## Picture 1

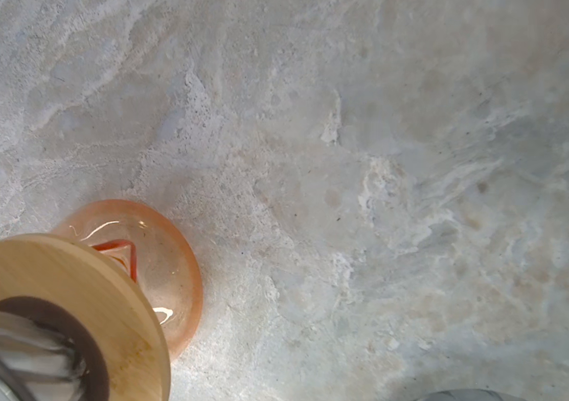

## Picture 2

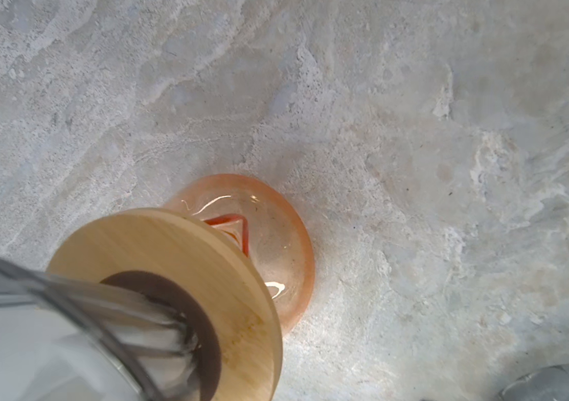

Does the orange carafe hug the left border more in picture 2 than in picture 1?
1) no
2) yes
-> 1) no
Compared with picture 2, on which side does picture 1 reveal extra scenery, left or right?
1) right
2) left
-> 1) right
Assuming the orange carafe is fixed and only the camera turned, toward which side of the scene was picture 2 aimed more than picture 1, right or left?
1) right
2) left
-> 2) left
